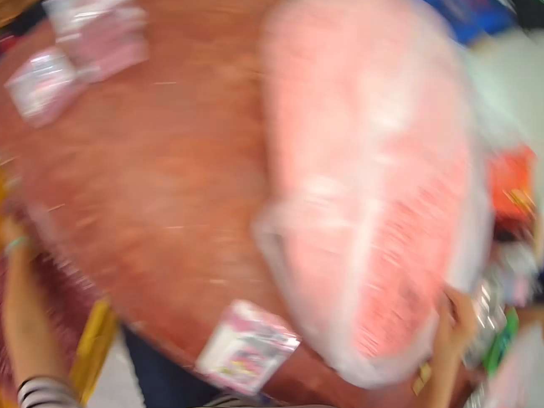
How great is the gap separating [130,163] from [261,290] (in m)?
0.213

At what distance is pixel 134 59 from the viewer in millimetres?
261

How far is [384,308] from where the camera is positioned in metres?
0.336

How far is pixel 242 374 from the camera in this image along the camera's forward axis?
0.260m

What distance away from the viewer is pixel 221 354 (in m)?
0.259

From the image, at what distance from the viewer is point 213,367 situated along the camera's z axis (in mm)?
255

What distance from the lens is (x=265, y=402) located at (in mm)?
286

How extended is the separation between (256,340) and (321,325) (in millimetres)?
79

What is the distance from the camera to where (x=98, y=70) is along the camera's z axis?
24.0 cm

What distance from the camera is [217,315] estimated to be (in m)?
0.279

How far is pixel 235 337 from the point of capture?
0.266 m

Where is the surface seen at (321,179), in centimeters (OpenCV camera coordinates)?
(4.7, -2.3, 23.9)

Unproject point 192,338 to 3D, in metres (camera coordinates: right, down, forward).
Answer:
(-0.095, 0.161, 0.267)

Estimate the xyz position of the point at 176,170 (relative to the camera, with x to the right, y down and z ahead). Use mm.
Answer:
(-107, -39, 275)
